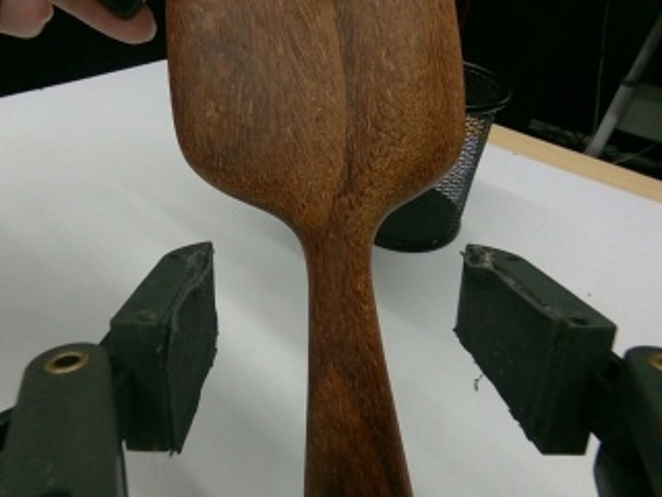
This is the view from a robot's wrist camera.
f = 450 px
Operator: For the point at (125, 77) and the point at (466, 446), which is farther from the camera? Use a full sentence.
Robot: Between the point at (466, 446) and the point at (125, 77), the one that lies farther from the camera is the point at (125, 77).
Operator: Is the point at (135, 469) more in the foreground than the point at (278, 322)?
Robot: Yes.
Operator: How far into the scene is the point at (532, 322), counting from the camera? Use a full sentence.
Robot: The estimated depth of the point at (532, 322) from the camera is 3.1 inches.
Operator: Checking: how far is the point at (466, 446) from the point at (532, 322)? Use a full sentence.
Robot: The point at (466, 446) and the point at (532, 322) are 5.5 inches apart.
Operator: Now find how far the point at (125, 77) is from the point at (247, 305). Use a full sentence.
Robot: The estimated distance from the point at (125, 77) to the point at (247, 305) is 14.4 inches.
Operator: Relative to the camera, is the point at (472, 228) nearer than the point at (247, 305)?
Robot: No.
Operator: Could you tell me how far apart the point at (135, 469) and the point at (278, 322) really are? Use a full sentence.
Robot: The Euclidean distance from the point at (135, 469) to the point at (278, 322) measures 3.7 inches.
